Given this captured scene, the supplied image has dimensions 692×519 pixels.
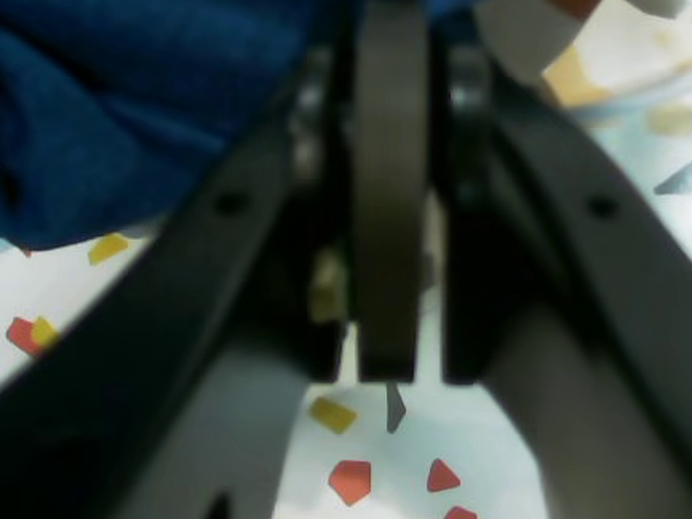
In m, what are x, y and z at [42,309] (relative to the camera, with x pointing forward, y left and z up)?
(0.199, 0.065, -0.010)

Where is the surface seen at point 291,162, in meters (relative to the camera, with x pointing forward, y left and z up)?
(0.090, 0.005, 0.010)

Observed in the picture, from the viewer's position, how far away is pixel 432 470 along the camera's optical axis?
186 millimetres

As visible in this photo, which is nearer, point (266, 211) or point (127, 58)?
point (266, 211)

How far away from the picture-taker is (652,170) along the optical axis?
15.2 cm

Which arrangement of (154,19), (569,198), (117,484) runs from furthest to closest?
(154,19) > (569,198) > (117,484)

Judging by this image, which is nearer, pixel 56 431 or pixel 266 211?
pixel 56 431

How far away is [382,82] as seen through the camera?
97mm

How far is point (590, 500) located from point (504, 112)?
0.135 ft

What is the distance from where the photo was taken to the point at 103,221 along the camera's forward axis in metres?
0.16

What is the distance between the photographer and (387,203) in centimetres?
9.6

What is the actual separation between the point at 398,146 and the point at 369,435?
0.341 feet

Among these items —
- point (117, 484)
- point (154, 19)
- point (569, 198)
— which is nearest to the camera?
point (117, 484)

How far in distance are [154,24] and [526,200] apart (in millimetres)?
80

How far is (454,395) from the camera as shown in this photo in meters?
0.18

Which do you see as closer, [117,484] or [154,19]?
[117,484]

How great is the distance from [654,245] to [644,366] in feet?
0.06

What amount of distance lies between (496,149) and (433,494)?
0.363ft

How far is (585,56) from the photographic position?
14.8cm

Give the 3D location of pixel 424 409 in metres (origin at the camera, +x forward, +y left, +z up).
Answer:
(0.182, -0.016, -0.030)

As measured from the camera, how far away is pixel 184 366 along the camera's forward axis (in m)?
0.07

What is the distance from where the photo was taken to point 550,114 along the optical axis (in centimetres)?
9.5
